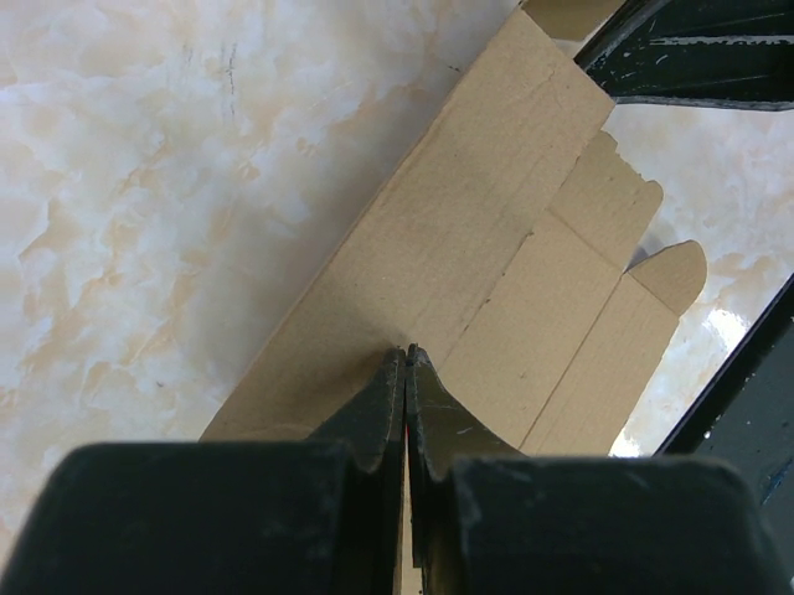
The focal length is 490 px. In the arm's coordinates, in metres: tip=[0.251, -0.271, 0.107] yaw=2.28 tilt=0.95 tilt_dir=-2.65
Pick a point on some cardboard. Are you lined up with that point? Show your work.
Cardboard: at (486, 257)
Spot straight below the gripper: (356, 346)
Error right in the image ≈ 0.029 m
Error up in the image ≈ 0.033 m
Image right, in the arm's axes = (cos(yaw), sin(yaw)) = (cos(2.28), sin(2.28)) = (-0.651, 0.759)
Image up, in the arm's axes = (-sin(yaw), cos(yaw)) = (-0.759, -0.651)
Move = error right × image right + error up × image up = 0.029 × (-0.651, 0.759) + 0.033 × (-0.759, -0.651) = (-0.044, 0.001) m
Goal = tip + move = (0.251, -0.271) + (-0.044, 0.001) = (0.207, -0.270) m
Distance to move = √((-0.044)² + 0.001²) = 0.044 m
Lined up (within 0.02 m)? 0.044 ≥ 0.02, so no
